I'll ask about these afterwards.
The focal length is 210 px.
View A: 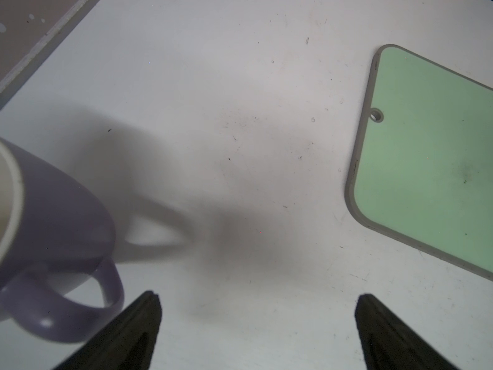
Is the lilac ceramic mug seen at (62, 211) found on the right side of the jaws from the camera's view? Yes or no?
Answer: no
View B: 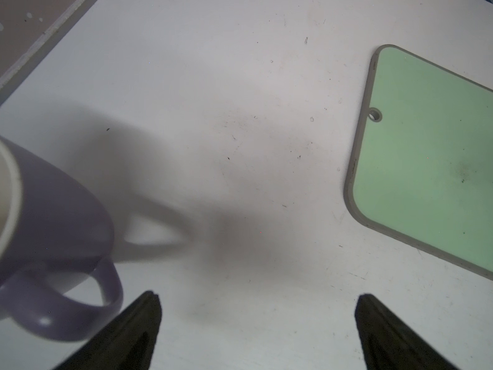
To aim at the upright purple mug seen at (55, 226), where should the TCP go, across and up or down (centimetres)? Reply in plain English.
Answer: Translate 10 cm to the left and 3 cm up.
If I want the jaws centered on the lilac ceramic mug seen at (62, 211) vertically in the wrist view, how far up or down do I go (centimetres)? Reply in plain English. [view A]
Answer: Shift 3 cm up to line up.
